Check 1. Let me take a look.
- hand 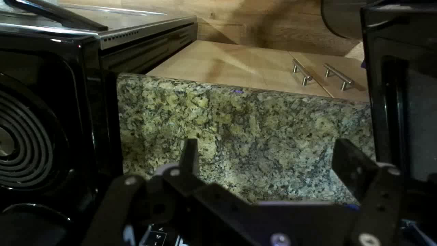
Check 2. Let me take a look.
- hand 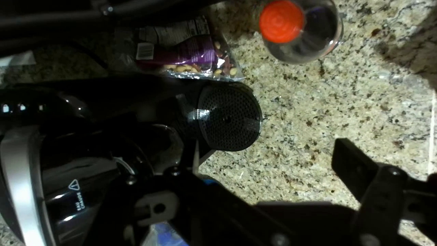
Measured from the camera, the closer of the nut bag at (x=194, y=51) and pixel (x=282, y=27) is pixel (x=282, y=27).
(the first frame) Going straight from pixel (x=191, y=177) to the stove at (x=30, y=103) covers 40.4 centimetres.
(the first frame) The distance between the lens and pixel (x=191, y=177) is 11.2 centimetres.
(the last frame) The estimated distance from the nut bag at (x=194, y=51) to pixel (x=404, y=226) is 42.6 centimetres.
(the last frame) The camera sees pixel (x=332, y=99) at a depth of 39.3 centimetres.
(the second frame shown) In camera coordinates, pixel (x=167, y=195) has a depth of 11.1 centimetres.
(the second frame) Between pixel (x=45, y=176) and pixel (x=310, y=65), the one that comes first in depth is pixel (x=45, y=176).
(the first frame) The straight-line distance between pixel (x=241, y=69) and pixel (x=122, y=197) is 61.2 centimetres.
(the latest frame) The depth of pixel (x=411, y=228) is 39.1 centimetres.
